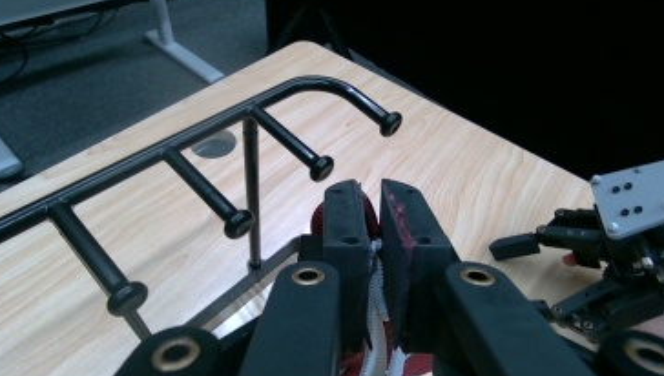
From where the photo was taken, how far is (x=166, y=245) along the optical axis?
1.139ft

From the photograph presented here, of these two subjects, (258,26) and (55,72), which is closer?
(55,72)

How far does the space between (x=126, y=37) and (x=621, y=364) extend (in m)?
2.07

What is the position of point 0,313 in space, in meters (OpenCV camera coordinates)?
(-0.250, 0.094, 0.294)

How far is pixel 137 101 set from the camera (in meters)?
1.47

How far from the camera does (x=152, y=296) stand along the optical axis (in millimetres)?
315

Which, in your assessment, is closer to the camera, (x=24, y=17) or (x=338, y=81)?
(x=338, y=81)

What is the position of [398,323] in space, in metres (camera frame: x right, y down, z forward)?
(0.014, 0.029, 0.083)

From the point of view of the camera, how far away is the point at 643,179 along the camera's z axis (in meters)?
0.26

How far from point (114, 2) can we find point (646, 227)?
2.19 metres

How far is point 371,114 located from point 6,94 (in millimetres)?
1747

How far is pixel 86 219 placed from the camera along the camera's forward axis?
35.5cm

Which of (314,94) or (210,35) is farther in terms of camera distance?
(210,35)

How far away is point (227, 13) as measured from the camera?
2.01 meters

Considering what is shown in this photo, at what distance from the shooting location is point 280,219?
37.8cm

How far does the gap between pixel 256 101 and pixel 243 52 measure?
68.55 inches

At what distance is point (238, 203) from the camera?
38.5 cm

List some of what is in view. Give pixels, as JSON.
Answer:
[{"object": "red fabric", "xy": [371, 216]}]
